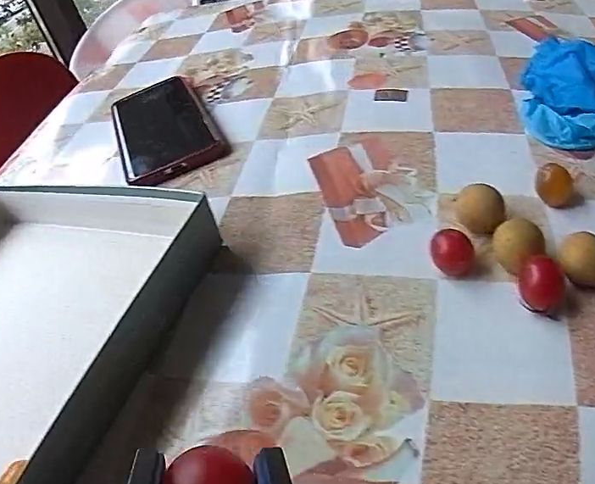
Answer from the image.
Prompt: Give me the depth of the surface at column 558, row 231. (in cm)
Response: 25.6 centimeters

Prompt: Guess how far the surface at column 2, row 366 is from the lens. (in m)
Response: 0.252 meters

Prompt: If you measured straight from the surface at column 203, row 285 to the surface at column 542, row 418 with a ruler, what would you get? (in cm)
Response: 18.1 centimeters

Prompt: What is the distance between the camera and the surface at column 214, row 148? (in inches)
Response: 14.3 inches

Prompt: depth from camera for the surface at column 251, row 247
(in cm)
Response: 28.8 centimeters

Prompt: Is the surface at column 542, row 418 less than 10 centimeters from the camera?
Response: No

